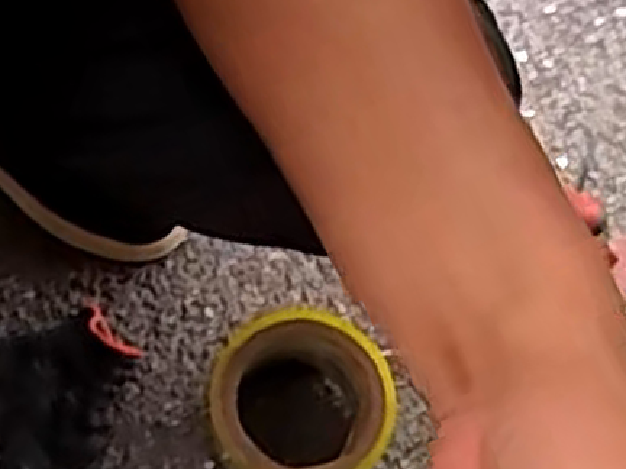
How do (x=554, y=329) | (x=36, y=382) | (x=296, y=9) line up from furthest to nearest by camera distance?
(x=36, y=382) → (x=296, y=9) → (x=554, y=329)

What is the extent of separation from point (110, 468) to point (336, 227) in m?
0.417

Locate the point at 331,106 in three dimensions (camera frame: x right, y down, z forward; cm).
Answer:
(0.5, -3.9, 33.1)

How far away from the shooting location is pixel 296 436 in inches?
27.84

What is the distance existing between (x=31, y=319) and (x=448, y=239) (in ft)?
1.627

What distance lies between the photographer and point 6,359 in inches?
27.59

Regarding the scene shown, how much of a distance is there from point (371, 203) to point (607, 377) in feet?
0.287

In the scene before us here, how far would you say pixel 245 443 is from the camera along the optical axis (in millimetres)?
600

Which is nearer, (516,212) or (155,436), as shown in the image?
(516,212)

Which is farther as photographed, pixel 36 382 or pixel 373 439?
pixel 36 382

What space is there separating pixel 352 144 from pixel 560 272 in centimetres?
7.5

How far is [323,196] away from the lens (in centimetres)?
32.8

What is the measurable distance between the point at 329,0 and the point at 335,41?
0.046ft

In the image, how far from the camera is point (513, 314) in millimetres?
281

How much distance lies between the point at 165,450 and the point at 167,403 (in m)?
0.034

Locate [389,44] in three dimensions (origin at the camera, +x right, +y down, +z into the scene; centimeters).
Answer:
(2.2, -5.7, 33.1)

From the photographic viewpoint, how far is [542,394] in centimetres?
25.9

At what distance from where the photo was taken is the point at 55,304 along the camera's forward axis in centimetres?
73.9

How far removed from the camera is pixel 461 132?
31.3cm

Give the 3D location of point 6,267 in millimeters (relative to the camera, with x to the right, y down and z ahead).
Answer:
(-219, 23, 749)

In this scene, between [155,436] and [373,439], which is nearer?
[373,439]

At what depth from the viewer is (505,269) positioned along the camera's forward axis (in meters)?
0.288

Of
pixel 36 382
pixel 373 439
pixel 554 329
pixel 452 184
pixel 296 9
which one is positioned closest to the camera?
pixel 554 329
